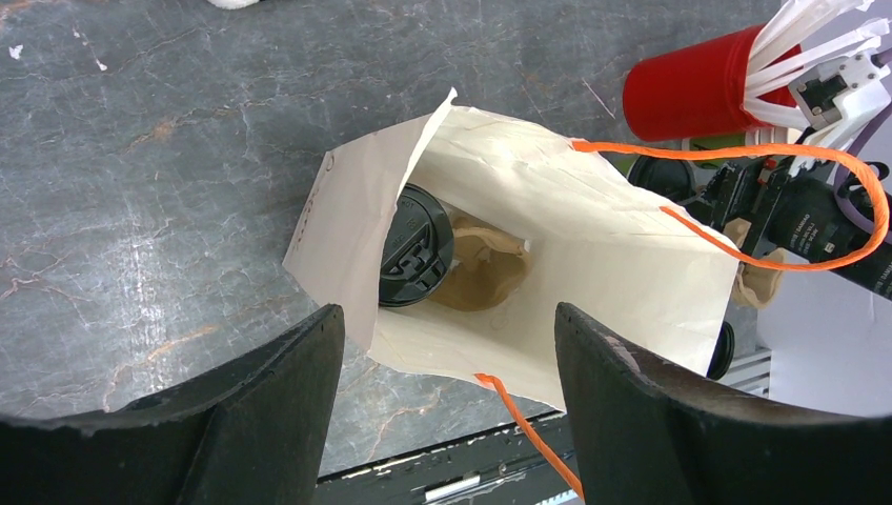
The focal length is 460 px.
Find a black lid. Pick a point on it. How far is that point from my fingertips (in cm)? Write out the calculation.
Where the fingertips would meet: at (447, 311), depth ≈ 14.9 cm
Black lid: at (416, 247), depth ≈ 32.8 cm
Forward = object depth − fingertip depth = 32.8 − 14.9 = 17.9 cm
Right of the fingertips ≈ -2.5 cm
Down from the fingertips ≈ -2.3 cm
Straight-line distance = √(forward² + right² + down²) = √(17.9² + (-2.5)² + (-2.3)²) = 18.2 cm
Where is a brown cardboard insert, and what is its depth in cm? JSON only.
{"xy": [489, 276], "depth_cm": 45.4}
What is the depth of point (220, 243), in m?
0.388
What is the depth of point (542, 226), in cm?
37.3
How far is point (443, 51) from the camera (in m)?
0.459
